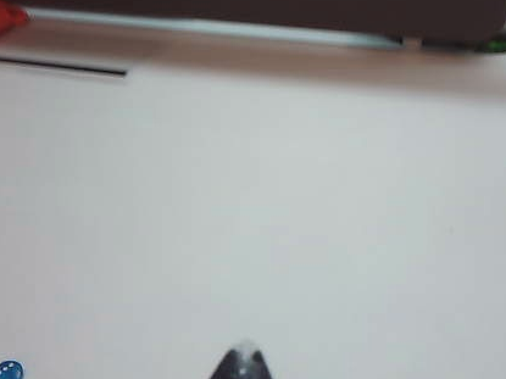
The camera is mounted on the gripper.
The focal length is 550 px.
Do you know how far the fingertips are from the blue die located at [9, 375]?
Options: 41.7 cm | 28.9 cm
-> 28.9 cm
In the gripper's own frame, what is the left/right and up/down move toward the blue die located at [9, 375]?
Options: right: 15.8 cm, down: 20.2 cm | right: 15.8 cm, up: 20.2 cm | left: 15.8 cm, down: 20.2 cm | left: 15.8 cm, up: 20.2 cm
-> left: 15.8 cm, down: 20.2 cm
